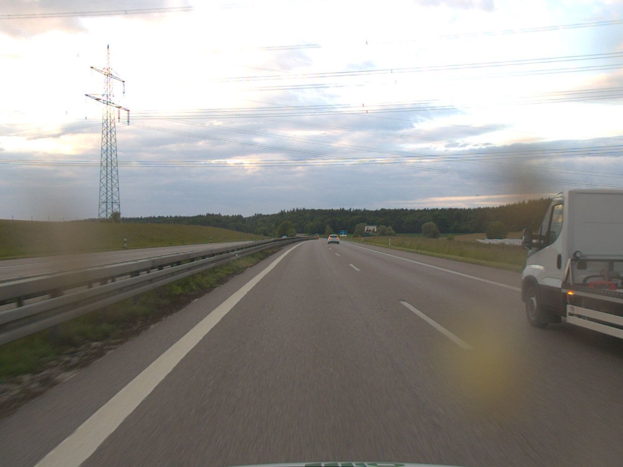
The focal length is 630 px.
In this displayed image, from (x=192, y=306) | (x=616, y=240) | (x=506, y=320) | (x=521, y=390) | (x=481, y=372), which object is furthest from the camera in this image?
(x=192, y=306)

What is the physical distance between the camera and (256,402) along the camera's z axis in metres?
5.81

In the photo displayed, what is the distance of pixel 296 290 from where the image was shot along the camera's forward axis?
16547mm

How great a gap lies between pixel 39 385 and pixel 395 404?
137 inches

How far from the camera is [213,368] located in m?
7.10

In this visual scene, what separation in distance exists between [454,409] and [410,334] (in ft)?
13.3

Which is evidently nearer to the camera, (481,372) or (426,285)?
(481,372)

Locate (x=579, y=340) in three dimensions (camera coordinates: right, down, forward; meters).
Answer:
(3.86, 1.47, 9.00)

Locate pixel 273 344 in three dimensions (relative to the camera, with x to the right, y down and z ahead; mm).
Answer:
(-517, 1439, 8522)

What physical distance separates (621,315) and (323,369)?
4.12 m

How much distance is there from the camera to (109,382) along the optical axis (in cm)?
639

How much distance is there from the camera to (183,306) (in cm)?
1273

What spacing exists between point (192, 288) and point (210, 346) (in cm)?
802

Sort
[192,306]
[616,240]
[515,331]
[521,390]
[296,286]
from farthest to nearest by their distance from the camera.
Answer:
[296,286] > [192,306] > [515,331] > [616,240] > [521,390]

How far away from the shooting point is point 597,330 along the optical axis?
886 cm

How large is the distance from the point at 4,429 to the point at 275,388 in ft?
7.91

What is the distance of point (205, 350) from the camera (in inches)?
318

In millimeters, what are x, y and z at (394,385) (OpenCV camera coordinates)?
(843, 1467, 6357)

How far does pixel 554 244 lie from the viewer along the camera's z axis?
30.4ft

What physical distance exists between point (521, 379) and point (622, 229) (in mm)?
2795

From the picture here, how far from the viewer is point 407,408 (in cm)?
550

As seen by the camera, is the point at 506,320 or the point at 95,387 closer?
the point at 95,387
